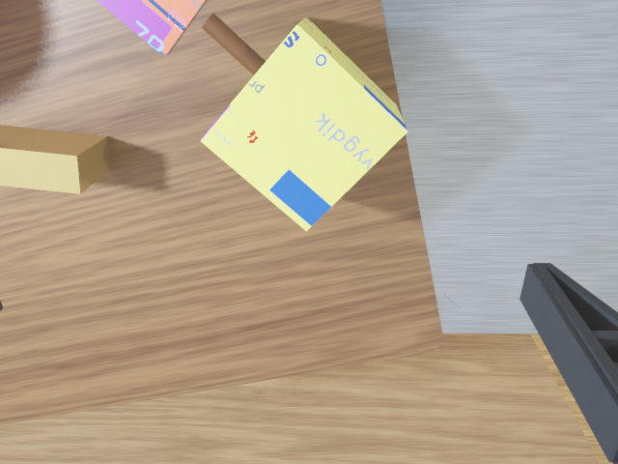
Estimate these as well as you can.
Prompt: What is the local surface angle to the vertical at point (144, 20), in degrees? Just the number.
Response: 90

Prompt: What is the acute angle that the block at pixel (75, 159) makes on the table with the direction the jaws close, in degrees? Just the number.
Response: 6

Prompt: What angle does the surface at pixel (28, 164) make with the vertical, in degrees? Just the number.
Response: 90

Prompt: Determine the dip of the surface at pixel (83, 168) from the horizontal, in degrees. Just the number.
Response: 90

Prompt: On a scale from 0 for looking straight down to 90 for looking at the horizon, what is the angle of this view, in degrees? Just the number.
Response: 25

